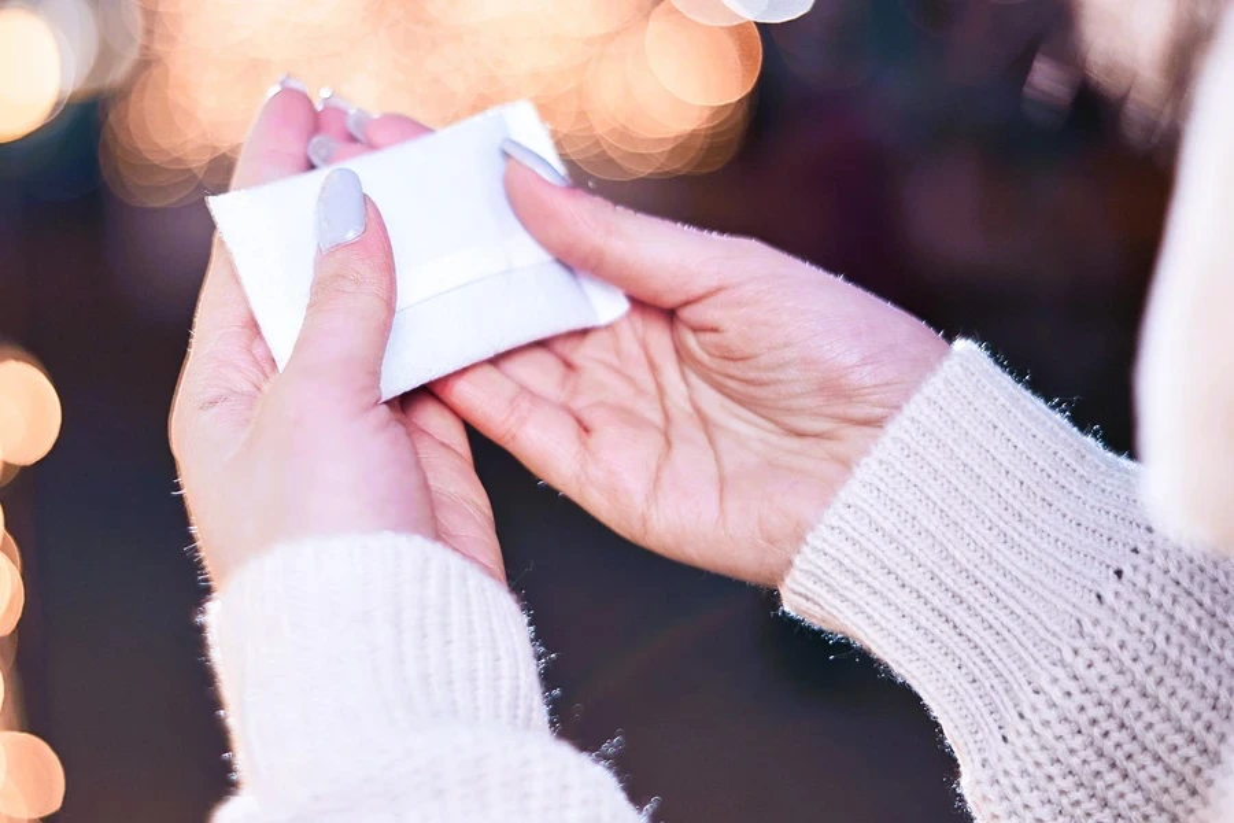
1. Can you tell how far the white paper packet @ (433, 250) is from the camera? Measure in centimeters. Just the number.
37.6
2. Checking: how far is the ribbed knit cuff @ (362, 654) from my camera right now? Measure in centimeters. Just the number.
29.3
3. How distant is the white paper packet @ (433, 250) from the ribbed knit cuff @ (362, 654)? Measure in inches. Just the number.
5.1
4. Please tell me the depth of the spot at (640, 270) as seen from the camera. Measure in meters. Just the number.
0.392
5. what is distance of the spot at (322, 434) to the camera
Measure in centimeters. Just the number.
32.5
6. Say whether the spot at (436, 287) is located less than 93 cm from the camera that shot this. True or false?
True
